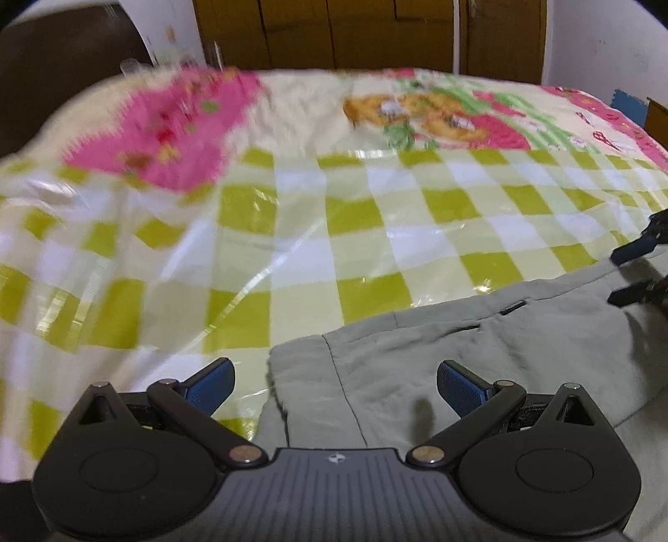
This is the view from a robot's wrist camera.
Is the spot at (320,29) more in the foreground than the spot at (425,233)?
Answer: nope
camera to the spot at (179,406) distance pls
[inches] A rough figure will do. Leave out the unit.
Answer: 3
Please report the distance between the lens and the spot at (333,340). [inches] A rough figure will do. Leave out the unit.
Answer: 8
Can you tell me whether the spot at (386,380) or the spot at (448,237) is closer to the camera?
Answer: spot at (386,380)
Between the spot at (320,29) and the spot at (448,237), what's the distance? [inches] A rough figure will do. Leave out the unit.
Answer: 78
How far apart are the spot at (179,406) and the spot at (333,340) in real space, point to point? [inches] A rough figure will do. Leave out the unit.
Answer: 6
From the viewpoint of this shot, is the spot at (454,395) under 6 inches away?
Answer: yep
